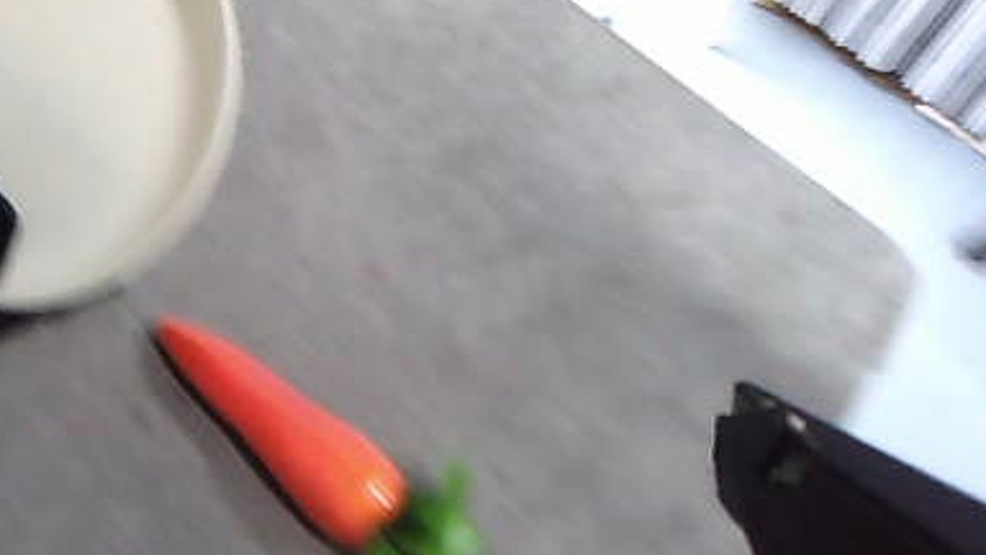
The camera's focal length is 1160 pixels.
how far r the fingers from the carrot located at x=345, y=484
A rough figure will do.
It's 0.37 m.
